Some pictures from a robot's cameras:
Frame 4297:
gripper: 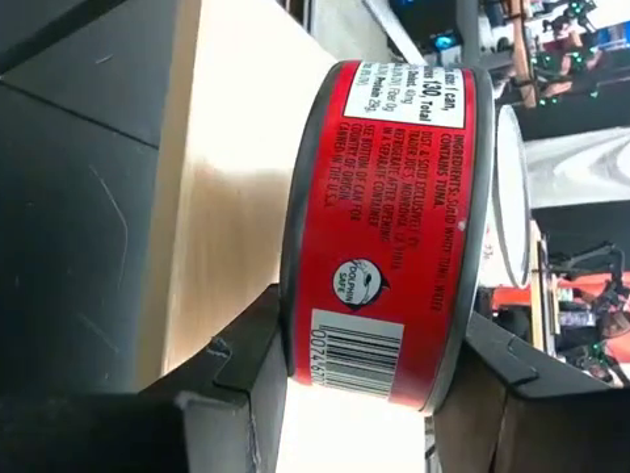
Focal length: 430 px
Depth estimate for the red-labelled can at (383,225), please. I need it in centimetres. 7.3
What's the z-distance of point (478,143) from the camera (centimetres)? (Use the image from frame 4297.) 7.3
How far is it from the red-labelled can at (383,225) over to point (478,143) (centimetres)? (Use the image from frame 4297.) 2.2
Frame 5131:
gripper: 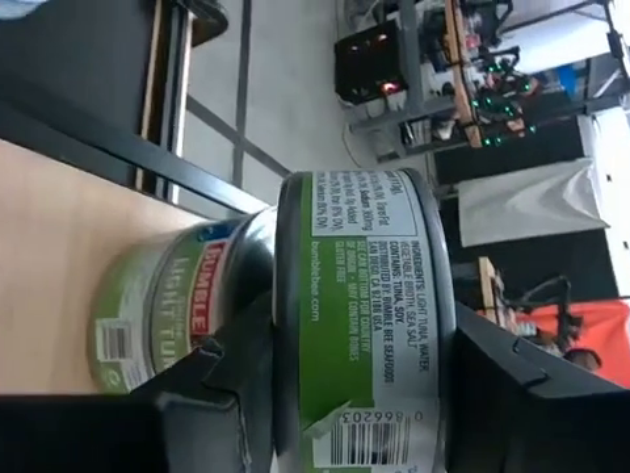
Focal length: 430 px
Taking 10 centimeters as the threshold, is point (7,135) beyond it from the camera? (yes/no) Yes.
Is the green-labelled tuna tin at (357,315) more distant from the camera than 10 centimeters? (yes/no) No.
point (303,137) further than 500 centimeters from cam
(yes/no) No.
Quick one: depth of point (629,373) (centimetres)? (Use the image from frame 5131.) 323.4
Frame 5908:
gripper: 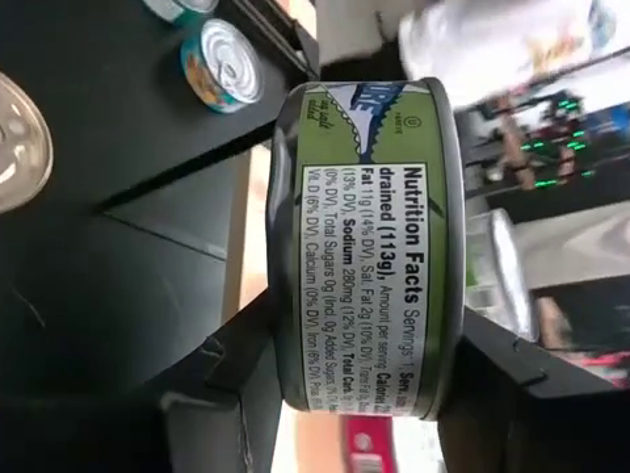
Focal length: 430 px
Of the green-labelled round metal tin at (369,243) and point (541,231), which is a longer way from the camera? point (541,231)
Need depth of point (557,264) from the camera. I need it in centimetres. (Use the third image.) 393.5
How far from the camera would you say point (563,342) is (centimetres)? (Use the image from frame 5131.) 261.1
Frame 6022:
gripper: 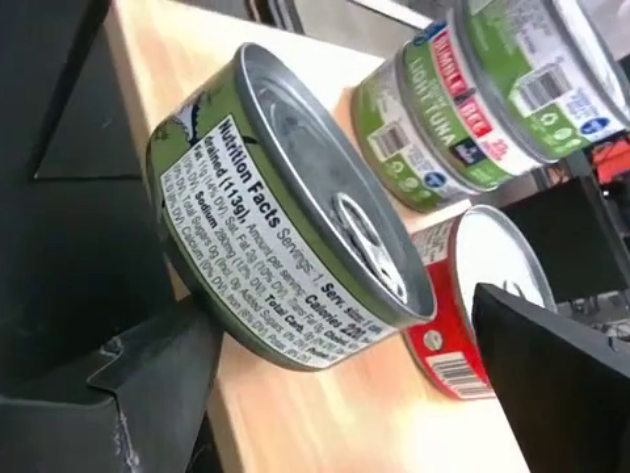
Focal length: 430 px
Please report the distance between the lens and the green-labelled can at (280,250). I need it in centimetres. 8.4
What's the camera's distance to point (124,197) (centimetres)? 27.9
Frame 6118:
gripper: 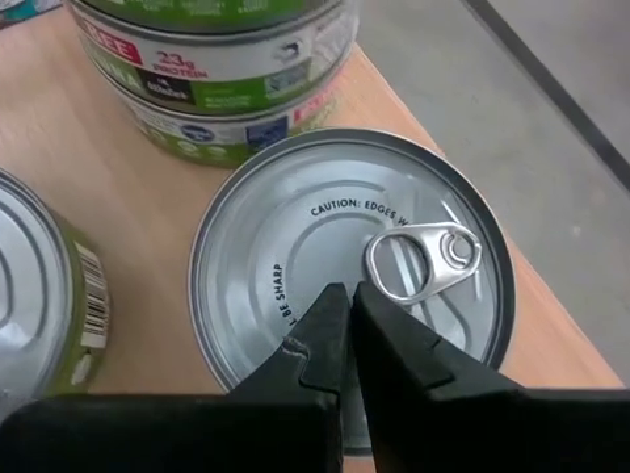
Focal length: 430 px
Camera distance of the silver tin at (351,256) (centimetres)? 11.0
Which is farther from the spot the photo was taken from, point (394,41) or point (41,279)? point (394,41)
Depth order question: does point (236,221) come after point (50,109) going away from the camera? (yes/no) No.
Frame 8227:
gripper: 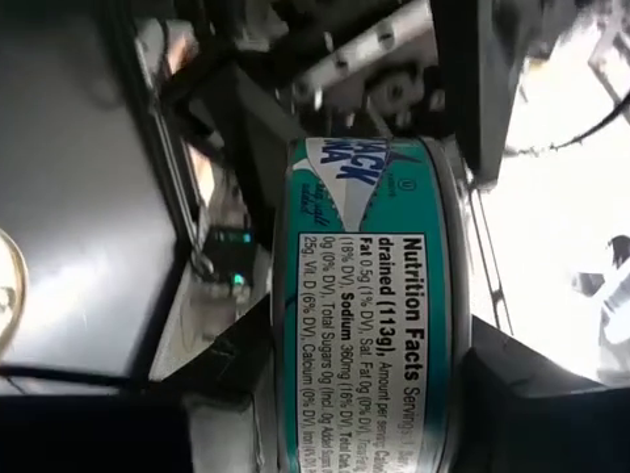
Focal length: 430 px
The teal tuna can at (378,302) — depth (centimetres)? 7.1
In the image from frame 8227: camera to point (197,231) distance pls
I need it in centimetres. 65.3
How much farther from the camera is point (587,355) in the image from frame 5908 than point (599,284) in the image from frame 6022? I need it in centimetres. 81.4
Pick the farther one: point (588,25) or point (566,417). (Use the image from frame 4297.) point (588,25)
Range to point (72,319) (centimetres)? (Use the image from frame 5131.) 14.5
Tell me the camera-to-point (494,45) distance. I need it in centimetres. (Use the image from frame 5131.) 336.5
